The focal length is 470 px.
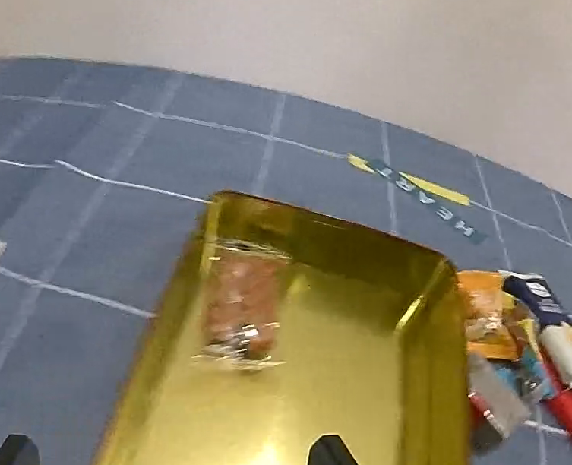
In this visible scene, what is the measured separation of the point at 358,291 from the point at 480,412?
125 millimetres

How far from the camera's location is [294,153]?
0.468 metres

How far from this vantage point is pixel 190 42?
0.538m

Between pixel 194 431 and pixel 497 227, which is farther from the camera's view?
pixel 497 227

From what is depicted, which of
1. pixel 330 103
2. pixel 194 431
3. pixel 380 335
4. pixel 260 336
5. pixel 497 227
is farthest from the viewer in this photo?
pixel 330 103

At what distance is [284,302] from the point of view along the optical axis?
31.9cm

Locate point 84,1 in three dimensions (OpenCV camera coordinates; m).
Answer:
(-0.231, -0.306, 0.508)

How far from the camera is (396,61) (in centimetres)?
52.3

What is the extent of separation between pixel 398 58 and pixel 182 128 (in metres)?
0.266

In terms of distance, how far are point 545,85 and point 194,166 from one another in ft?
1.429

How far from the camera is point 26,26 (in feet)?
1.730

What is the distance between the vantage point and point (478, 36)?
0.483 m

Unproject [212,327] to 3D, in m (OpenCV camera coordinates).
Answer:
(-0.043, 0.056, 0.268)

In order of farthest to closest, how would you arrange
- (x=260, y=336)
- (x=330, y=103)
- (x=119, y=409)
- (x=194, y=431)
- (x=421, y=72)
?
(x=330, y=103) > (x=421, y=72) > (x=260, y=336) > (x=194, y=431) > (x=119, y=409)

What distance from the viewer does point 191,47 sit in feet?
1.780

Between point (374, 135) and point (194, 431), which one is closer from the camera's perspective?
point (194, 431)

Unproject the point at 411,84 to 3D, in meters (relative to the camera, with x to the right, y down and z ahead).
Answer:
(0.157, -0.180, 0.537)

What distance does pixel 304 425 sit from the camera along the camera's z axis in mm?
256

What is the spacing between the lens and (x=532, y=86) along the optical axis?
50.4 cm

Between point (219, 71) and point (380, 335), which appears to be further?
point (219, 71)

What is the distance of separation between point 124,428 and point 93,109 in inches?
14.65

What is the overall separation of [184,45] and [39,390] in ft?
1.479

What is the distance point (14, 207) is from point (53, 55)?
32.9 cm
